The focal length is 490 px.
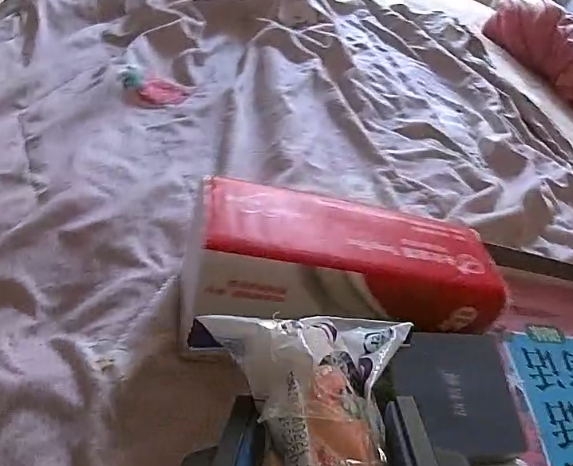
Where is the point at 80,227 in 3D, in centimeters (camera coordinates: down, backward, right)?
(-0.6, -29.8, -13.4)

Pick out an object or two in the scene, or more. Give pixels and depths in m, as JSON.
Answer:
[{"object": "bed", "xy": [14, 174], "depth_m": 0.313}, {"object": "plastic packet", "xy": [333, 445], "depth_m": 0.094}]

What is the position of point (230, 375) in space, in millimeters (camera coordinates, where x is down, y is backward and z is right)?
(78, -260, -32)

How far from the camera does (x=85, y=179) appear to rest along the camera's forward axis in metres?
0.33

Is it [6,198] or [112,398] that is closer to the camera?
[112,398]

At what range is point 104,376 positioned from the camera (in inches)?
9.05

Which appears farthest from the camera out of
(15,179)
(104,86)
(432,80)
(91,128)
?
(432,80)

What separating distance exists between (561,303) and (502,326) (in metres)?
0.10

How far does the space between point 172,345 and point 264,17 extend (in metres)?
0.50

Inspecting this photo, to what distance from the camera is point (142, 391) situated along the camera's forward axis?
0.767 feet

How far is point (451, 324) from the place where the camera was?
10.29 inches

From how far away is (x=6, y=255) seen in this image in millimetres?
264

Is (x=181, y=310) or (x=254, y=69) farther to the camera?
(x=254, y=69)

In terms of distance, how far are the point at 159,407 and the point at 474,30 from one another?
128.9cm

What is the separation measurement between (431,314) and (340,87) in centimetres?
39.1

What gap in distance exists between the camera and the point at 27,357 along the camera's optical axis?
0.22 m

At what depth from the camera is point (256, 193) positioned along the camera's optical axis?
262 mm

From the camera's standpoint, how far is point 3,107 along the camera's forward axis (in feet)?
1.17
